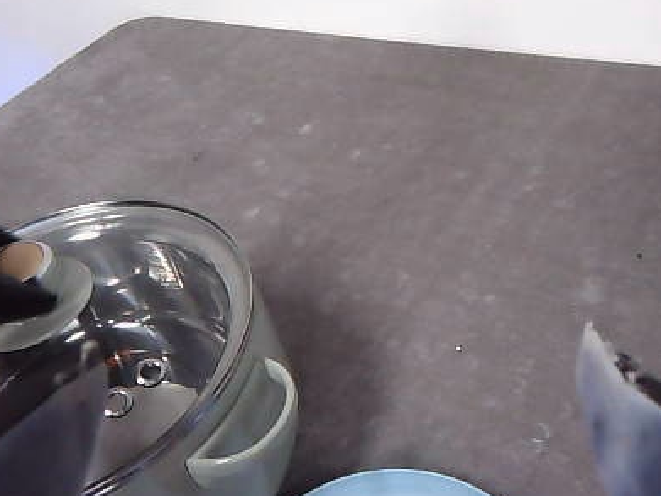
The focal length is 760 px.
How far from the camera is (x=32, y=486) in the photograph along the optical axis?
0.106 metres

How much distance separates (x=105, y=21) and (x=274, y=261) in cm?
67.8

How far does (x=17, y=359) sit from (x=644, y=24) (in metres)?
0.649

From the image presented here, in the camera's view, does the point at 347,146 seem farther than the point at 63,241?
Yes

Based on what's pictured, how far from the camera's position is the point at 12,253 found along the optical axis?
40.5 centimetres

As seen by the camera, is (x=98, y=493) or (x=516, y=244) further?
(x=516, y=244)

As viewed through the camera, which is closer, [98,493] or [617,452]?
[617,452]

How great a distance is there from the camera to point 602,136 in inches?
27.73

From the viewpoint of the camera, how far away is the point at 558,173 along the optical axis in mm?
676

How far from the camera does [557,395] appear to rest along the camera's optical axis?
1.681 ft

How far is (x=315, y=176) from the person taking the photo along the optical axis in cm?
73.7

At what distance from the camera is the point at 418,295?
0.600 metres

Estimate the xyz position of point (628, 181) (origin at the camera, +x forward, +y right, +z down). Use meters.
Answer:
(0.652, 0.257, -0.057)

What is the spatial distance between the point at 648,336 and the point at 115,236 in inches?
14.66

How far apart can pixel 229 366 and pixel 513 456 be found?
0.201m

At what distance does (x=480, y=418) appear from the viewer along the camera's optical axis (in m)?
0.509

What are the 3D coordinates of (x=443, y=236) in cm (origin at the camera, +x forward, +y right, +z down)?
(64.4, 9.6, -1.0)

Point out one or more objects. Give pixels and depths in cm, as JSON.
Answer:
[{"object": "lid", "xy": [156, 305], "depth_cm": 54.4}]
